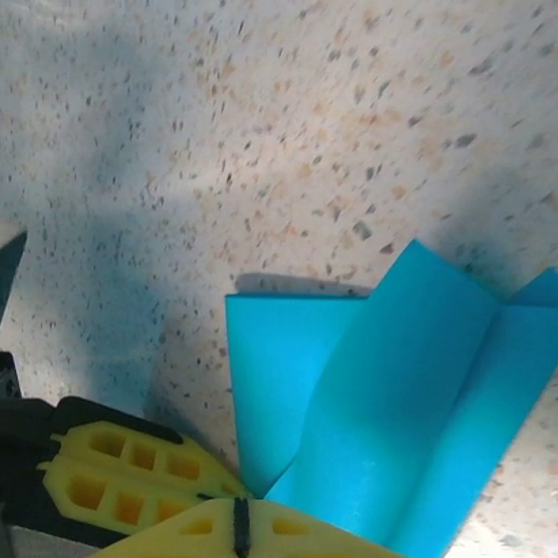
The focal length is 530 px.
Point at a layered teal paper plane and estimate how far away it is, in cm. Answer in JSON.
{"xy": [384, 403], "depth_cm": 11.5}
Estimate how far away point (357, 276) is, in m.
0.125
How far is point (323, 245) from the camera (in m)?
0.130
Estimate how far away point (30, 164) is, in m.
0.226
